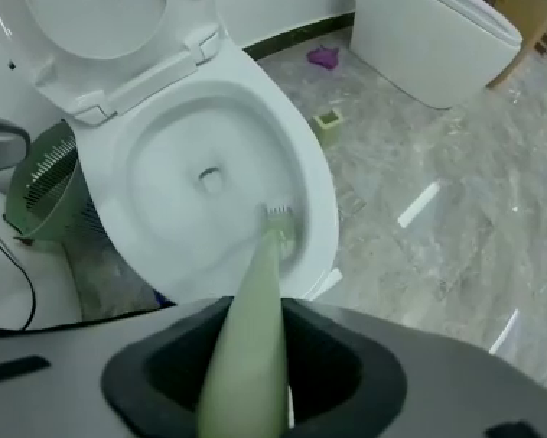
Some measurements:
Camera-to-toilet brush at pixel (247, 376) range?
71 mm
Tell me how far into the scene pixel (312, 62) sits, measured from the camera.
865 mm
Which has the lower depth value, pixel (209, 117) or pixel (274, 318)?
Pixel (274, 318)
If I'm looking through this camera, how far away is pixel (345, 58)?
877 mm
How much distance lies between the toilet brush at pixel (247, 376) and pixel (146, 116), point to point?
440 mm
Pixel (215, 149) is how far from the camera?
513 mm
